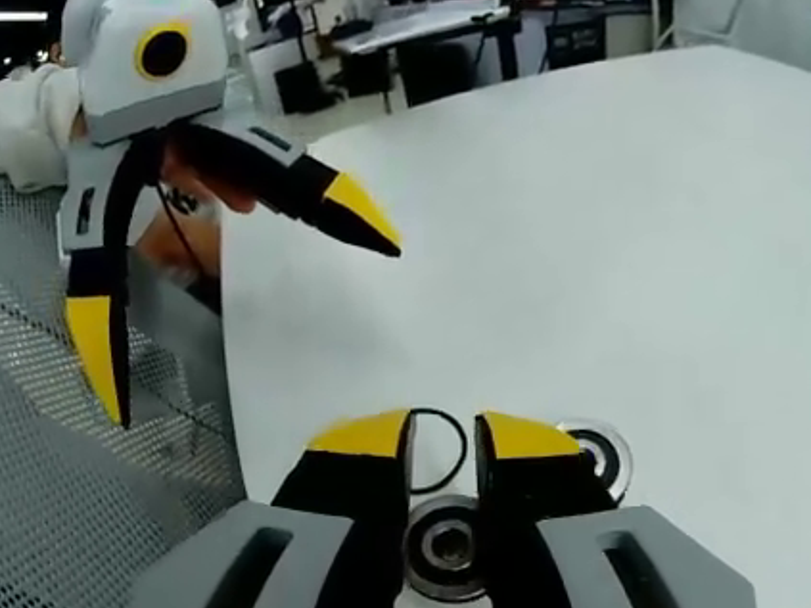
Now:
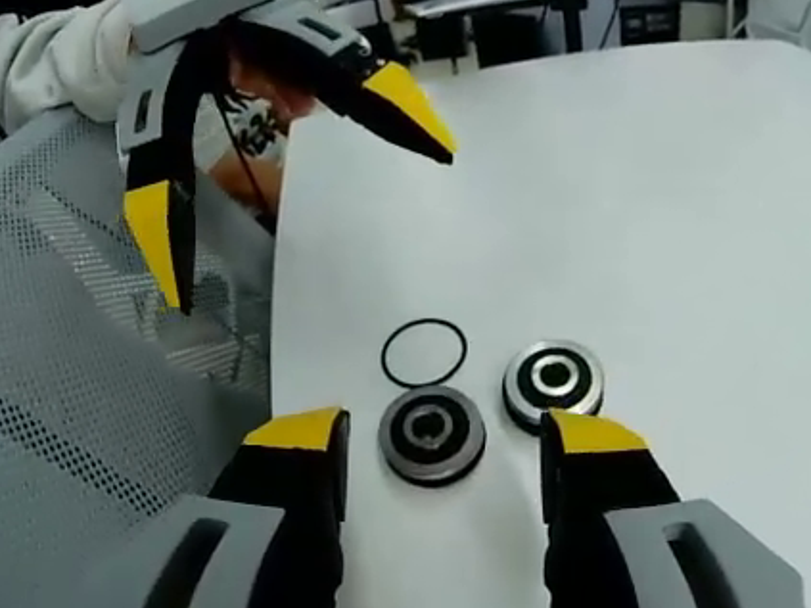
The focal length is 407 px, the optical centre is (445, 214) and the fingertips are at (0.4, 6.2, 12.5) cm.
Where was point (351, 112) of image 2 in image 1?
[303, 214]
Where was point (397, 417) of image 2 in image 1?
[414, 534]
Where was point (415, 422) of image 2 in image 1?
[434, 541]
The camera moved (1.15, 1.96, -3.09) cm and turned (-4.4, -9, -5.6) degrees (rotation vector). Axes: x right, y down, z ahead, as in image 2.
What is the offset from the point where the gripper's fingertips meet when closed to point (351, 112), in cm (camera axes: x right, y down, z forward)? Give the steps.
Same point in image 1: (303, 214)
Lens distortion: too large to triangulate
Depth by eye ≈ 17.2 cm
Right of the camera ≈ -4.1 cm
Down from the camera ≈ -4.5 cm
Offset = (right, down, depth) - fingertips = (-4.1, -4.5, 17.2) - (0.4, 6.2, 12.5) = (-4.5, -10.7, 4.7) cm
Between the fingers? no
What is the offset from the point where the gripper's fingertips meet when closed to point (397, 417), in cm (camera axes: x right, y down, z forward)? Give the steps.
Same point in image 1: (414, 534)
Lens distortion: too large to triangulate
Depth by eye ≈ 14.9 cm
Right of the camera ≈ -1.9 cm
Down from the camera ≈ 8.2 cm
Offset = (right, down, depth) - fingertips = (-1.9, 8.2, 14.9) - (0.4, 6.2, 12.5) = (-2.3, 2.0, 2.4) cm
Between the fingers? no
